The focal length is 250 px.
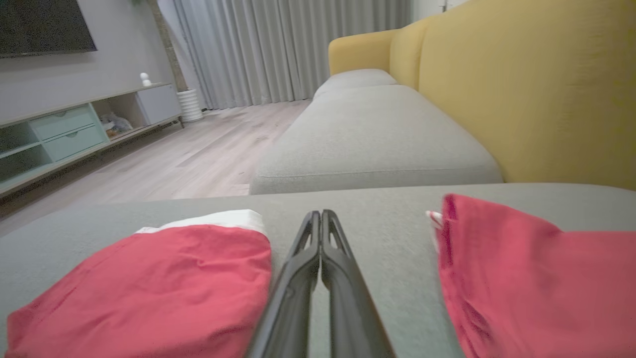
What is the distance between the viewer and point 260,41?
3121 millimetres

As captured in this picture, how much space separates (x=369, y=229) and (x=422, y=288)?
0.286 feet

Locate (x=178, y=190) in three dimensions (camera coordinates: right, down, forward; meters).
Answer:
(-0.760, -0.045, 1.326)

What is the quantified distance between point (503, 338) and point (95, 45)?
314.5 cm

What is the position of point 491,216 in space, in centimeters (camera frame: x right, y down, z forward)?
(12.6, 1.3, 17.6)

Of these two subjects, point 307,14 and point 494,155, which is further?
point 307,14

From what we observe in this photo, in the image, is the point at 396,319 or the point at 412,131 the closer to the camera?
the point at 396,319

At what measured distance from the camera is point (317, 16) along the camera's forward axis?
114.32 inches

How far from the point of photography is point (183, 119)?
2.943 meters

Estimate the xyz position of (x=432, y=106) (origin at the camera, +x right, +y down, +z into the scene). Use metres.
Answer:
(0.388, -0.317, 0.833)

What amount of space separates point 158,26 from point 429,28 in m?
2.857

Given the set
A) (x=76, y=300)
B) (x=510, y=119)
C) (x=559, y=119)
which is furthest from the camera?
(x=510, y=119)

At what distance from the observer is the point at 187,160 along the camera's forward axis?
5.741ft

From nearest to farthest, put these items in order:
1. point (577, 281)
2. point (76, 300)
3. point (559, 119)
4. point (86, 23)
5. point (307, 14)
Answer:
point (577, 281)
point (76, 300)
point (559, 119)
point (86, 23)
point (307, 14)

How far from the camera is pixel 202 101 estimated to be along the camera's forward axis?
359.1 cm

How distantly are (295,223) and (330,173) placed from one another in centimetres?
24.6

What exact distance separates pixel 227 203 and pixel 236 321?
24.2 cm

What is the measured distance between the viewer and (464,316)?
0.494ft

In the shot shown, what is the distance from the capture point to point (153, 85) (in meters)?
2.335

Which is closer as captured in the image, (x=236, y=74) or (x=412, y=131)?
(x=412, y=131)

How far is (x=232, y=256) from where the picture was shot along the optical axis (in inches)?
8.34

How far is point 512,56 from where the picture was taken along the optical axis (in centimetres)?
48.2

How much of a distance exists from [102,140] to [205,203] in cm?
216.1
